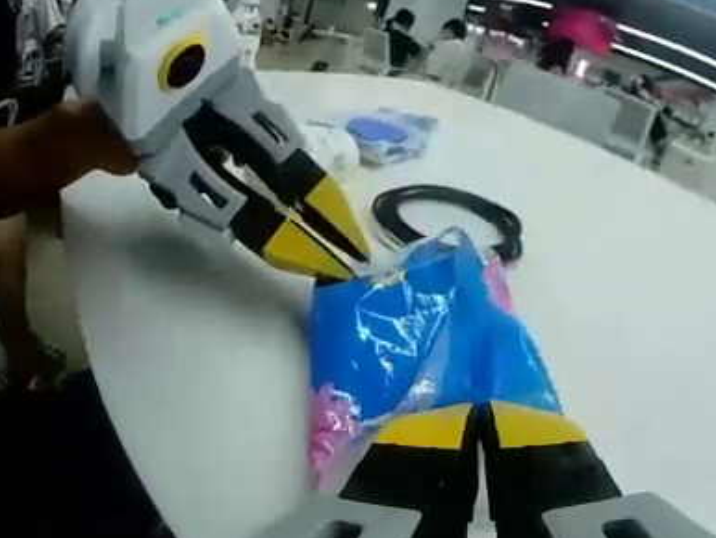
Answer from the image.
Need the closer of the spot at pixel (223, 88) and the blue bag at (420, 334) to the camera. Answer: blue bag at (420, 334)
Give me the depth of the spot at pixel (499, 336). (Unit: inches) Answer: 5.6
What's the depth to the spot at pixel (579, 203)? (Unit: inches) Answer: 17.9
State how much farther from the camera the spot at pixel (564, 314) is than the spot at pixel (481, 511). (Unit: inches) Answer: 4.6
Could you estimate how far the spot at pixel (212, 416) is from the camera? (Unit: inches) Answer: 6.3
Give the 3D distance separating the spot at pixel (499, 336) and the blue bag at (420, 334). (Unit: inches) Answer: 1.2
